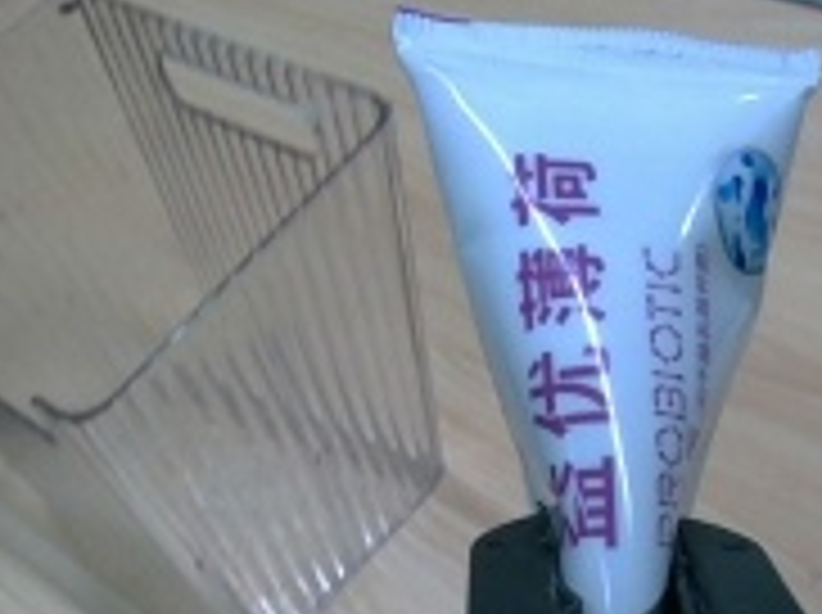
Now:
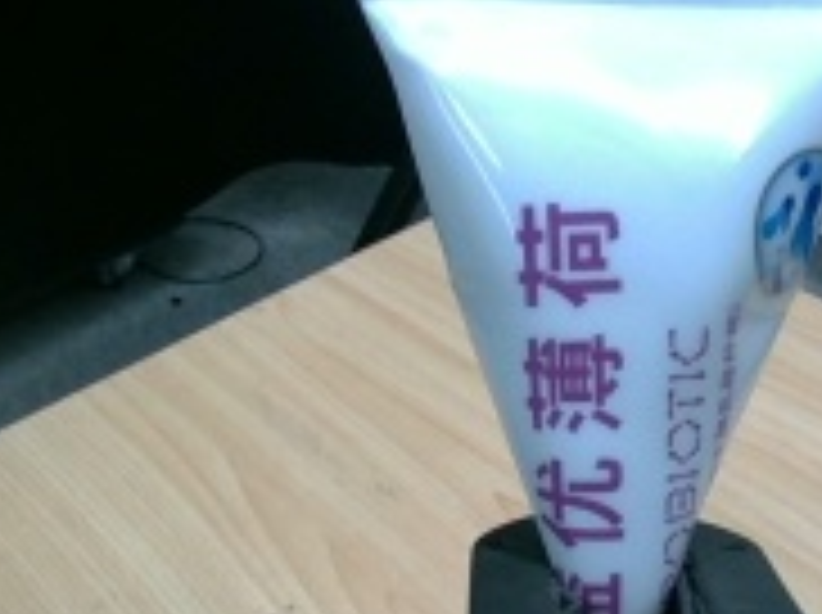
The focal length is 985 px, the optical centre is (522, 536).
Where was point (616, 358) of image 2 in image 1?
moved
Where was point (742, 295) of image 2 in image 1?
moved
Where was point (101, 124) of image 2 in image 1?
out of view
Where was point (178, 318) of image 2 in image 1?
hidden
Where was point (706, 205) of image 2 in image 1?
moved
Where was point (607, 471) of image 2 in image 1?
moved
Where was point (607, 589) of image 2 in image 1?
moved
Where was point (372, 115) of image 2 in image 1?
out of view
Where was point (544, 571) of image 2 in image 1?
on the gripper
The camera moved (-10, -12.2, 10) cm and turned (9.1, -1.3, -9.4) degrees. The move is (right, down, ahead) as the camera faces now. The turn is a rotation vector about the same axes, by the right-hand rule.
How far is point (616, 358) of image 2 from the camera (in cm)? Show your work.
In image 1: it moved, so can't triangulate
Depth by eye ≈ 7.6 cm
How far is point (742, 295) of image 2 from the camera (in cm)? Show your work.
In image 1: it moved, so can't triangulate
Depth by eye ≈ 7.4 cm
